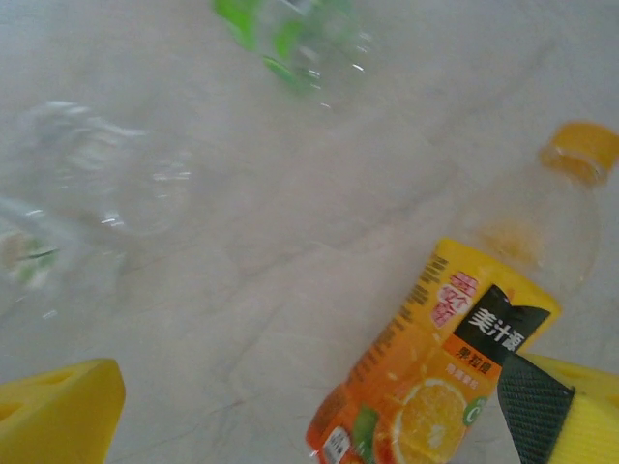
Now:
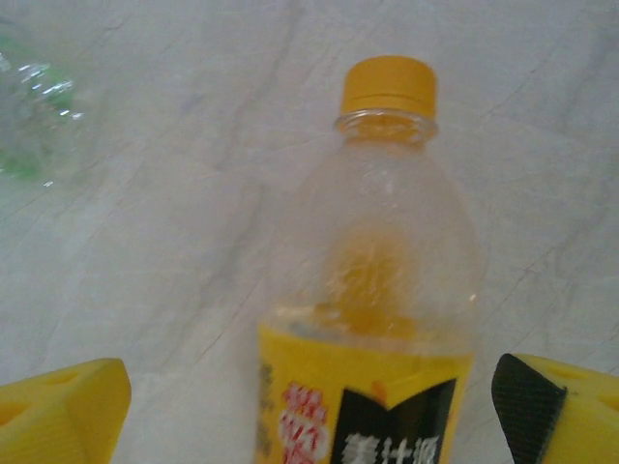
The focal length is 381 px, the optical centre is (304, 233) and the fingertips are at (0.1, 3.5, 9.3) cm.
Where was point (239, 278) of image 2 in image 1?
[413, 216]
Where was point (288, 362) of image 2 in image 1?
[461, 261]
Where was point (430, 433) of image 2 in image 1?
[521, 332]
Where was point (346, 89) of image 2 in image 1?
[558, 133]
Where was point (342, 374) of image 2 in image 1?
[495, 277]
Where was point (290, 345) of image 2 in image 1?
[467, 253]
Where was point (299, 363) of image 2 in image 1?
[469, 264]
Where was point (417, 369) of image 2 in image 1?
[536, 294]
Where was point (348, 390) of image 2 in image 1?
[495, 285]
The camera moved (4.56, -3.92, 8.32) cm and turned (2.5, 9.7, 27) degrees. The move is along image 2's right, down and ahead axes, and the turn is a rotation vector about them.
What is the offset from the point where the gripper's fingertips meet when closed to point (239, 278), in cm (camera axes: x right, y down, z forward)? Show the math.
In image 1: (413, 216)
Lens distortion: small
Corrected for the turn = (413, 216) rotated by (-2.5, -9.7, -27) degrees = (333, 201)
Parallax in x = 333 - 239 = 94 px
Pixels from centre = 333 - 304 = 29 px
Depth = (focal length × move right - pixels from centre × move ahead) / parallax = (381 × 4.56 - 29 × 8.32) / 94 = (1737.36 - 241.28) / 94 = 1496.08 / 94 = 15.9 cm
Right of the camera = (x - centre x) × depth / focal length = (239 - 304) × 15.9 / 381 = -2.7 cm
Down from the camera = (y - centre y) × depth / focal length = (278 - 233) × 15.9 / 381 = 1.9 cm
Offset = (right, down, depth) - fingertips = (-2.7, 1.9, 15.9) - (0.1, 3.5, 9.3) = (-2.8, -1.6, 6.6) cm
Between the fingers? no
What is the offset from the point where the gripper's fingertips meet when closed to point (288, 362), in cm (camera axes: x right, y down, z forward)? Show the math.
In image 1: (461, 261)
Lens distortion: small
Corrected for the turn = (461, 261) rotated by (-2.5, -9.7, -27) degrees = (392, 219)
Parallax in y = 219 - 362 = -143 px
Pixels from centre = 219 - 233 = -14 px
Depth = (focal length × move down - pixels from centre × move ahead) / parallax = (381 × (-3.92) - (-14) × 8.32) / (-143) = (-1493.52 - (-116.48)) / (-143) = -1377.04 / (-143) = 9.6 cm
Right of the camera = (x - centre x) × depth / focal length = (288 - 304) × 9.6 / 381 = -0.4 cm
Down from the camera = (y - centre y) × depth / focal length = (362 - 233) × 9.6 / 381 = 3.3 cm
Offset = (right, down, depth) - fingertips = (-0.4, 3.3, 9.6) - (0.1, 3.5, 9.3) = (-0.5, -0.2, 0.3) cm
Between the fingers? yes
